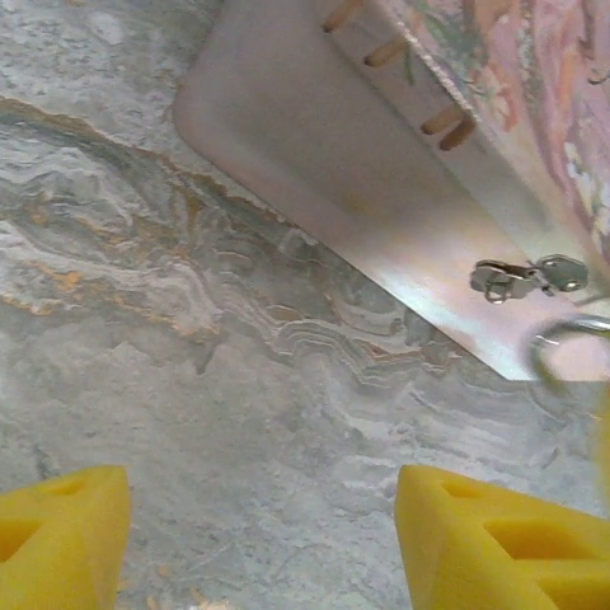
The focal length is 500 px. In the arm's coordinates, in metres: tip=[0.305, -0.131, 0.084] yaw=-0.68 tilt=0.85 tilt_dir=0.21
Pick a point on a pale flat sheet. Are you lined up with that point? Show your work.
Pale flat sheet: at (351, 167)
Where the gripper would land if lowered straight down: (124, 455)
Gap right in the image ~ 0.049 m
Gap up in the image ~ 0.087 m
Image right, in the arm's axes = (cos(yaw), sin(yaw)) = (cos(-0.68), sin(-0.68)) = (0.778, -0.629)
Image up, in the arm's axes = (-sin(yaw), cos(yaw)) = (0.629, 0.778)
Move = gap right * image right + gap up * image up = 0.049 * (0.778, -0.629) + 0.087 * (0.629, 0.778) = (0.093, 0.037) m
Goal = tip + move = (0.305, -0.131) + (0.093, 0.037) = (0.398, -0.094) m
Length of the move = sqrt(0.093**2 + 0.037**2) = 0.100 m
Lined up (within 0.02 m)? 0.100 >= 0.02, so no
